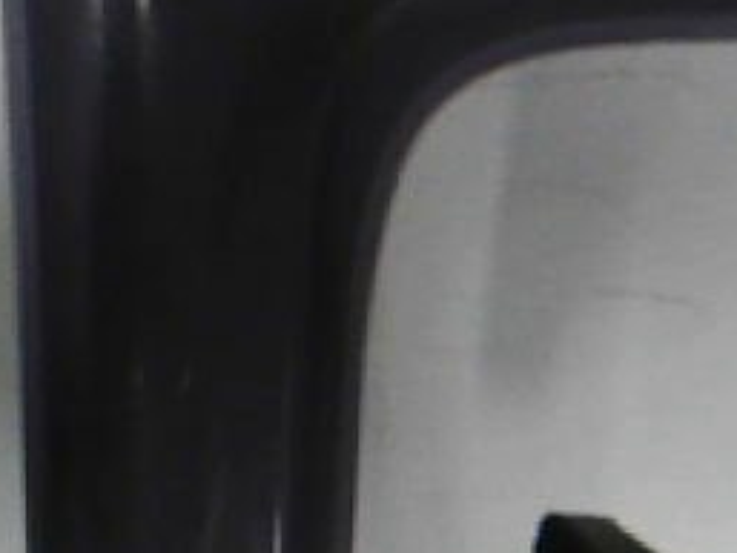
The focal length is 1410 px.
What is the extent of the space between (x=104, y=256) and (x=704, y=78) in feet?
0.197

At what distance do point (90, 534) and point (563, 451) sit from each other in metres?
0.050

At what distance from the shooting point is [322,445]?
0.476 ft

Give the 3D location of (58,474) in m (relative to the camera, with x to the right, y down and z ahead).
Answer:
(-0.032, 0.020, 0.143)

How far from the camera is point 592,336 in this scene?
149 millimetres

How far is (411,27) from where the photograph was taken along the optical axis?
0.132 metres

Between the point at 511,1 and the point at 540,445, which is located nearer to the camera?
the point at 511,1

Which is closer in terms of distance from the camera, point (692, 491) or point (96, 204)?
point (96, 204)

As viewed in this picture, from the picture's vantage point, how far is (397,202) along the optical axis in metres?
0.141

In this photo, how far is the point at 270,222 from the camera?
13.7cm

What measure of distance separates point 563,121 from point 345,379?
3.3 centimetres

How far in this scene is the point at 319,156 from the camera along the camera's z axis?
0.443 feet

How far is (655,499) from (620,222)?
0.032 metres

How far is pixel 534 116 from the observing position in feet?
0.461

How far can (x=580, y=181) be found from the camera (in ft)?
0.471

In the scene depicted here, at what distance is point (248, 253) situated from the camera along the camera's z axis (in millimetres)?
137

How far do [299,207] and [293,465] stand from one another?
0.028 meters

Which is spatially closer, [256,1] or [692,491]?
[256,1]

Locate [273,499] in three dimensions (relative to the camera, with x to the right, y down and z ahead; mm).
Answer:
(-10, 23, 147)

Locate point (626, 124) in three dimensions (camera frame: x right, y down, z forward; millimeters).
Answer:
(25, -15, 142)
